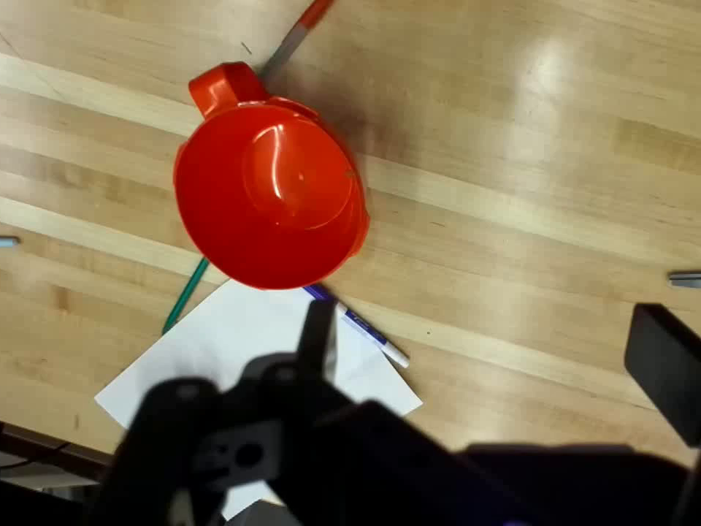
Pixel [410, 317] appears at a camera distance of 488 millimetres.
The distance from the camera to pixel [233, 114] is 386 millimetres.
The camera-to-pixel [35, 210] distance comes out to 519 millimetres.
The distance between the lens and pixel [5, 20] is 452 millimetres.
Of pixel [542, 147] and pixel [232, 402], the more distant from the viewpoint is pixel [542, 147].
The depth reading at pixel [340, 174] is 435 millimetres.
